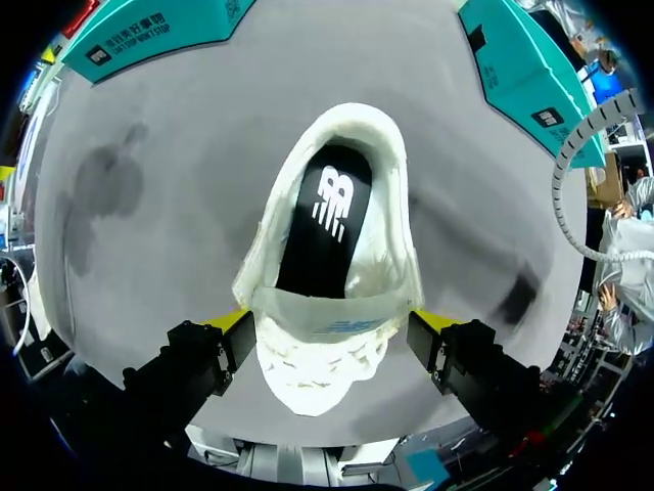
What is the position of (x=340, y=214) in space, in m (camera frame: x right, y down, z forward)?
(0.007, -0.017, 0.170)

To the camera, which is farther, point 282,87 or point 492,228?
point 492,228

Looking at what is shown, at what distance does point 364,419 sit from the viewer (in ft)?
0.79

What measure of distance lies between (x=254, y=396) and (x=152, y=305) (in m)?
0.18

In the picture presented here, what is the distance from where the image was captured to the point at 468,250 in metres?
0.24

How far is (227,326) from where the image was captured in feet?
0.27

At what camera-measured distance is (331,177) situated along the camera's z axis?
0.546 ft

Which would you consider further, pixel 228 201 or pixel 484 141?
pixel 484 141

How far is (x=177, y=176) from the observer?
192mm

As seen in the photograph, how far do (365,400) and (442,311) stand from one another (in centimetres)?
16.6

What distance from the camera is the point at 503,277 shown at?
0.838ft

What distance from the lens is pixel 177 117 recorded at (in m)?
0.18

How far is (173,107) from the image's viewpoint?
182 mm

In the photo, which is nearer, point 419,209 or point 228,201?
point 228,201

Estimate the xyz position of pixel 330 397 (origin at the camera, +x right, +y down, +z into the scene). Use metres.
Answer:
(-0.001, 0.151, 0.161)

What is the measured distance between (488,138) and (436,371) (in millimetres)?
324

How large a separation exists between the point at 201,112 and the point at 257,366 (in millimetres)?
310
